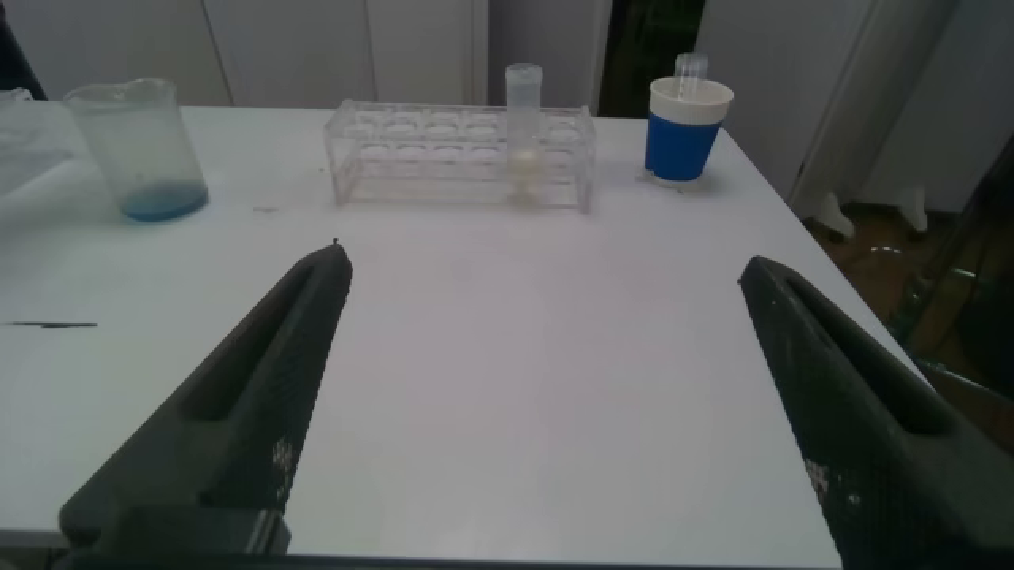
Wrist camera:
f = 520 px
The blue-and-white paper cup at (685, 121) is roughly 6.4 cm across.
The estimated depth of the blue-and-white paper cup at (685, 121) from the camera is 47.8 cm.
